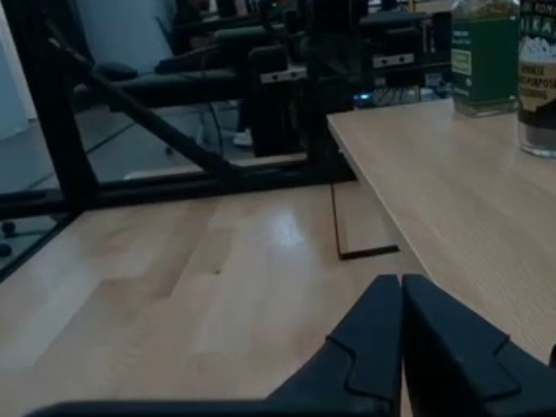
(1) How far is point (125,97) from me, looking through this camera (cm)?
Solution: Around 75.2 centimeters
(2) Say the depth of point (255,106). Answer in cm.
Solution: Around 115.8 centimeters
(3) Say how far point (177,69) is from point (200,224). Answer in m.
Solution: Around 0.727 meters
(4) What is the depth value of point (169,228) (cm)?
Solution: Around 67.4 centimeters
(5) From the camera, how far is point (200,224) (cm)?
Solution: Around 66.9 centimeters
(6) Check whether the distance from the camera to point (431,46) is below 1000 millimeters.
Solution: Yes
